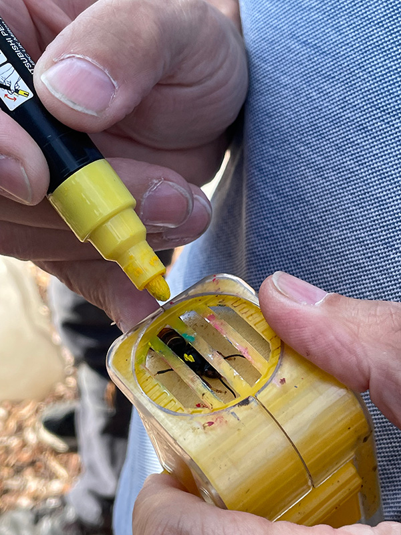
Relative to the camera, the yellow plastic ridged box sits at a depth of 14 centimeters.
